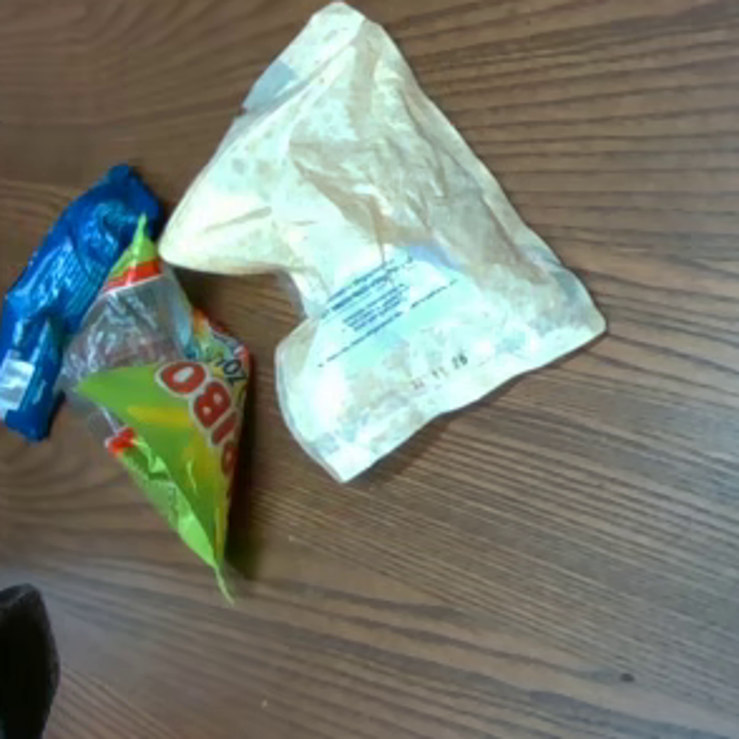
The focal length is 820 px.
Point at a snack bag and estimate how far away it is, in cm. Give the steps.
Location: (157, 365)
Opposite edges: (122, 460), (247, 359)
Span in the image = √((247 - 122)² + (460 - 359)²) = 161 px
Actual span ≈ 7.8 cm
Distance from the camera = focal length × actual span / span in the image = 820 × 7.8 / 161 = 39.7 cm
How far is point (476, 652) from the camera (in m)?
0.345
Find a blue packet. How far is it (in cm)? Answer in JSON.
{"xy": [51, 297], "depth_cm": 45.3}
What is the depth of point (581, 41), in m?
0.346
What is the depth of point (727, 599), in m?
0.295
